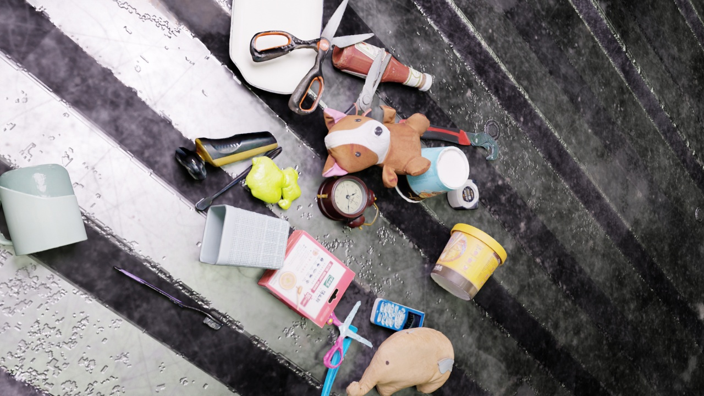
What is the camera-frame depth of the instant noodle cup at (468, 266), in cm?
99.8
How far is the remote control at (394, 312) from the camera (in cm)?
95.9
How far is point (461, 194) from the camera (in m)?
1.037
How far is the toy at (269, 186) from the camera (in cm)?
84.1
